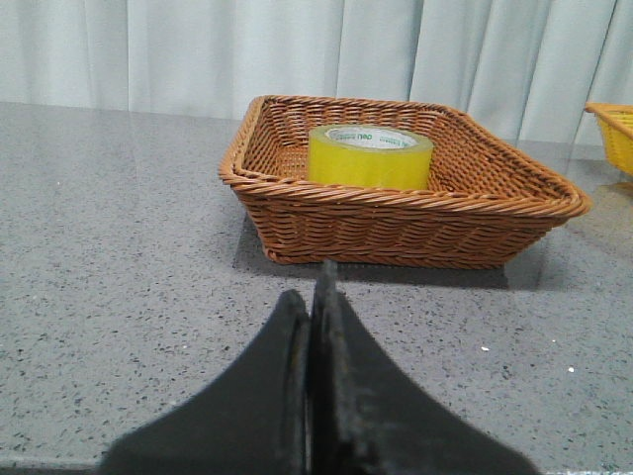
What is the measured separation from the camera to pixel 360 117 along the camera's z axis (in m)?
0.60

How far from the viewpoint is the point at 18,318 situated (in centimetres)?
26.1

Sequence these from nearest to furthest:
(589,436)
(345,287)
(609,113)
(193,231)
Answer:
(589,436) < (345,287) < (193,231) < (609,113)

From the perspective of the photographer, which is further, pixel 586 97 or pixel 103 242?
pixel 586 97

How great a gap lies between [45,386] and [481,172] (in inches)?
14.67

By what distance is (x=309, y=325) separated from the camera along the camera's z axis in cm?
10.7

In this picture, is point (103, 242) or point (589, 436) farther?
point (103, 242)

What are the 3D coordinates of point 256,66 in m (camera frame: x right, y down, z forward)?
(-0.092, -0.227, 0.741)

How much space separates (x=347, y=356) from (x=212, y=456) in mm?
33

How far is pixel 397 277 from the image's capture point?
33.2 cm

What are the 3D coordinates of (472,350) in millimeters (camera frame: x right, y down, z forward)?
(84, 73, 265)

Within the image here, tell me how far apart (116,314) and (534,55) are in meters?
0.74

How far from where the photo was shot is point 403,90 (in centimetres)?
76.2

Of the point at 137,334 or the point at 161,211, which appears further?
the point at 161,211

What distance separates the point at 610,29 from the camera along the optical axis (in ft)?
2.42

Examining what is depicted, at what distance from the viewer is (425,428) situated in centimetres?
6.1

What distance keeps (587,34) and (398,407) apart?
0.83 meters

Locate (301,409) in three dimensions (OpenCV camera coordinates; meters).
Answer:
(-0.002, 0.030, 0.075)

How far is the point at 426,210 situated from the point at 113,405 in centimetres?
19.4

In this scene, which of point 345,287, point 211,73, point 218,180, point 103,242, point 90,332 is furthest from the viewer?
point 211,73

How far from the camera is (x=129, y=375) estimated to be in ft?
0.75

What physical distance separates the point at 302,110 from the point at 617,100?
1.783ft

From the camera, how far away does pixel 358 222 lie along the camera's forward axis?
30.3cm
